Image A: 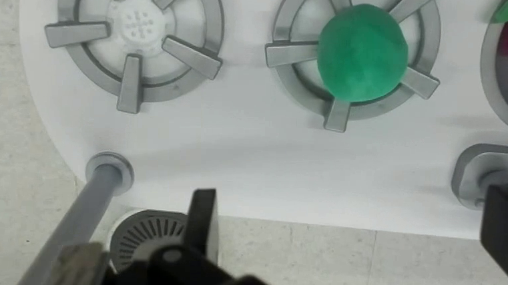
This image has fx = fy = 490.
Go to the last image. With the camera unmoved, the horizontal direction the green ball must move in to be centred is left.
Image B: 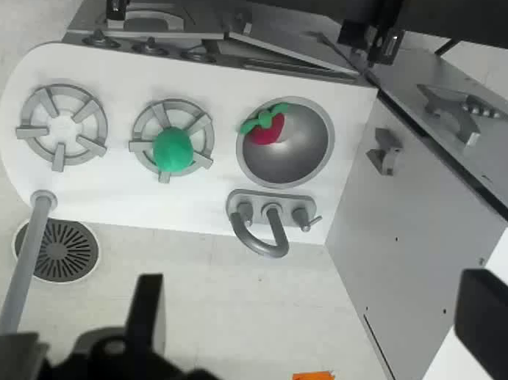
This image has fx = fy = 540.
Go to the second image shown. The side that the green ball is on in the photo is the left.
